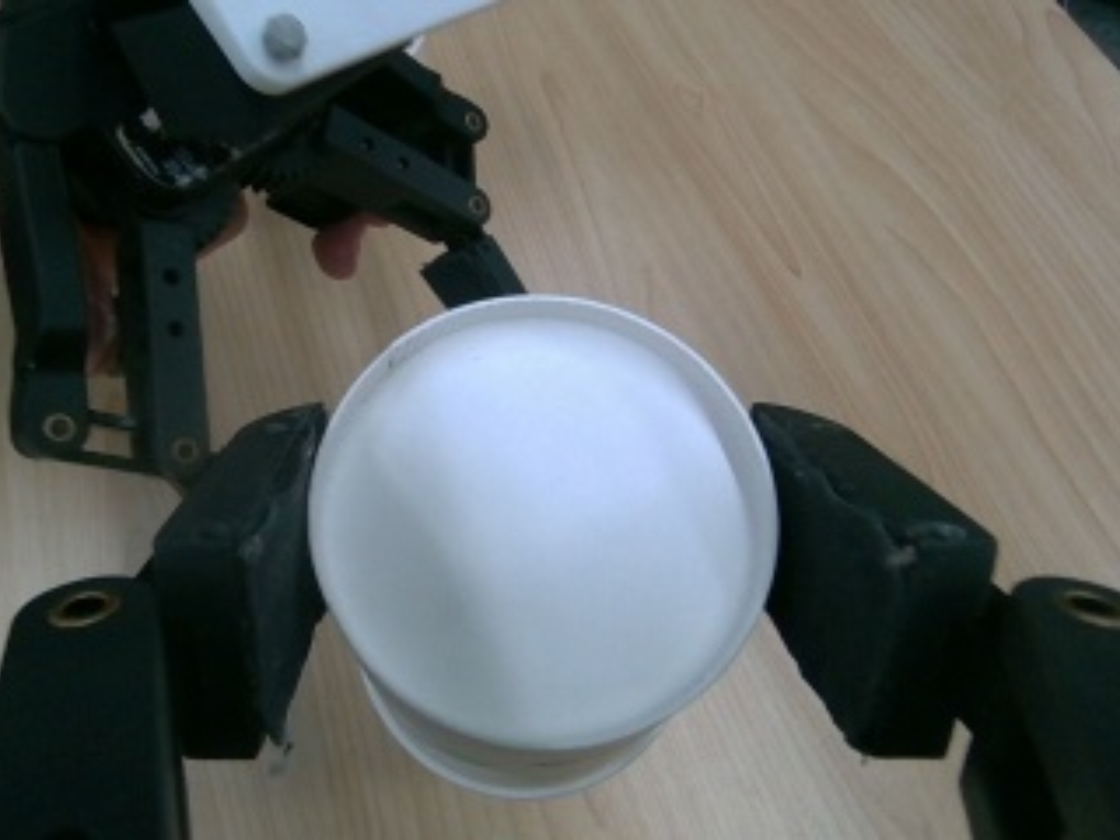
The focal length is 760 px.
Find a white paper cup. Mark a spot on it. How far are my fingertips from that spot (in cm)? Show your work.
Where the fingertips would meet: at (534, 463), depth: about 11.2 cm
White paper cup: at (544, 526), depth: about 8.4 cm
Ahead = object depth - fingertip depth = 8.4 - 11.2 = -2.8 cm
Right of the fingertips: about -0.1 cm
Down from the fingertips: about 0.5 cm
Distance = sqrt(ahead^2 + right^2 + down^2) = sqrt((-2.8)^2 + (-0.1)^2 + 0.5^2) = 2.8 cm
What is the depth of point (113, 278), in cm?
15.2
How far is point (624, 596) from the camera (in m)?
0.08
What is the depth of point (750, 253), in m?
0.32
